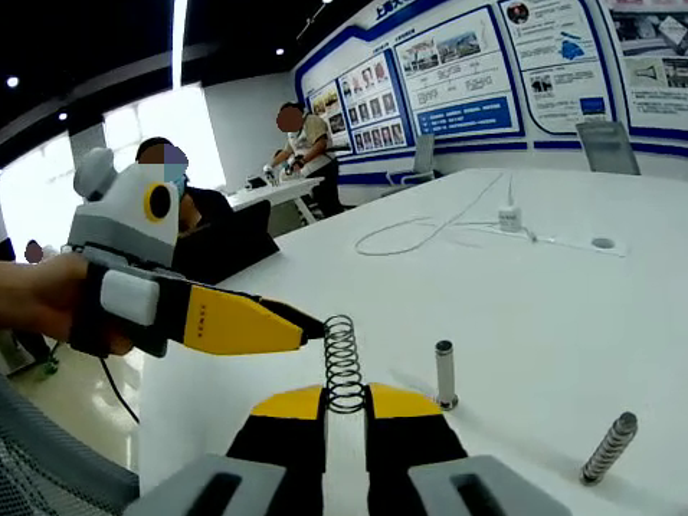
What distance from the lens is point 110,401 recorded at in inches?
52.17

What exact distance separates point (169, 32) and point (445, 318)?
12.811 ft

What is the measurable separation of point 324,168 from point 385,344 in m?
2.378

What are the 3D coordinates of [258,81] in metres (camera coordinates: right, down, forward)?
(-1.396, -2.834, 4.145)

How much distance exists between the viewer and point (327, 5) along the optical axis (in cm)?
279.5

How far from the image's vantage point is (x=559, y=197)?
1.818ft

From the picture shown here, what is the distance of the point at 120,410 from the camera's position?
1257 mm

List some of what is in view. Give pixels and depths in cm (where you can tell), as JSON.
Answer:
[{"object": "loose spring", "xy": [344, 360]}, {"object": "bare metal pin", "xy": [444, 375], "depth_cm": 18.3}]

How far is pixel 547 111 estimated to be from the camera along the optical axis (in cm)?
156.7

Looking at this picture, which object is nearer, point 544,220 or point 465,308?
point 465,308

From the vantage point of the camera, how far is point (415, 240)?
53.2cm

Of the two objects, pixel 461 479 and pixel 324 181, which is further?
pixel 324 181

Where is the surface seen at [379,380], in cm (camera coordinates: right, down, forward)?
(3.0, 10.5, 24.3)

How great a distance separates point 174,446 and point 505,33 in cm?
256.6

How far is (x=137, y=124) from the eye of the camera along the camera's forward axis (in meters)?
3.421

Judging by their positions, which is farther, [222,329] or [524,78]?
[524,78]

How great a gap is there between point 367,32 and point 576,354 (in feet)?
11.506

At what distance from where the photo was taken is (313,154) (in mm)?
2352
